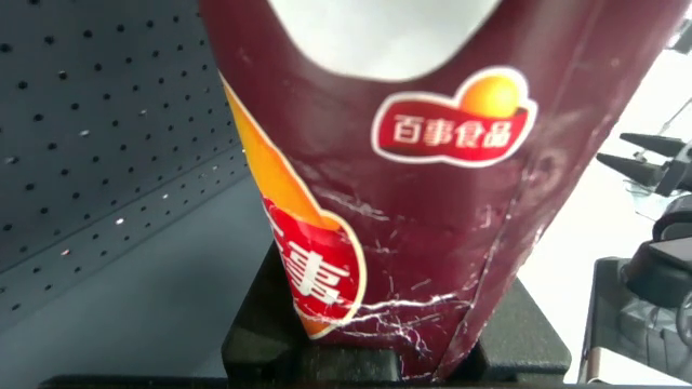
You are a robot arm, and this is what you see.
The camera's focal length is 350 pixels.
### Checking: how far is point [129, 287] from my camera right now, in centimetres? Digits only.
33.7

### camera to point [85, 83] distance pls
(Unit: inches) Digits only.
10.6

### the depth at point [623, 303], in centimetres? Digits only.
45.4

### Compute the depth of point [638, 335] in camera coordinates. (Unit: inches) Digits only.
16.7

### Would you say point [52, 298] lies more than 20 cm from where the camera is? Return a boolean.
true

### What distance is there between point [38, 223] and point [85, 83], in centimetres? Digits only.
11.8

